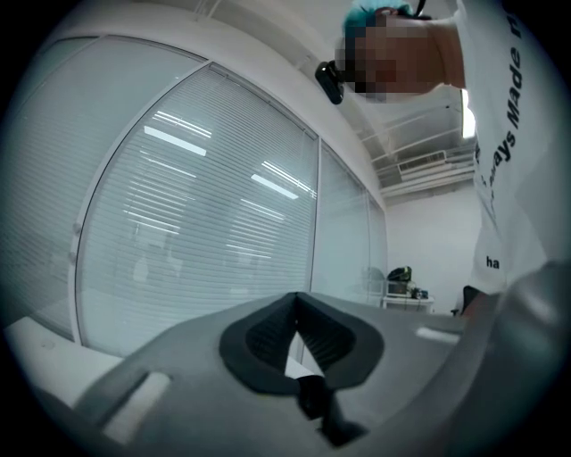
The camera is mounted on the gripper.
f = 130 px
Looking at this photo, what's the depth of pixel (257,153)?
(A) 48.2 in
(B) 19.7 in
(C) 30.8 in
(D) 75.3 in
(C) 30.8 in
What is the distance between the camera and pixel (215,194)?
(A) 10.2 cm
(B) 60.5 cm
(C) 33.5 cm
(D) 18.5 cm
(B) 60.5 cm
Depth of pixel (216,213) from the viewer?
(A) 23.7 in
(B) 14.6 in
(A) 23.7 in
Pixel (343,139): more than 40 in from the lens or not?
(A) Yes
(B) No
(A) Yes
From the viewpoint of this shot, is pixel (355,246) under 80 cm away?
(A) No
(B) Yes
(A) No
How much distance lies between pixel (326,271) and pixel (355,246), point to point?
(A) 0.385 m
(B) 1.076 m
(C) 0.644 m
(C) 0.644 m
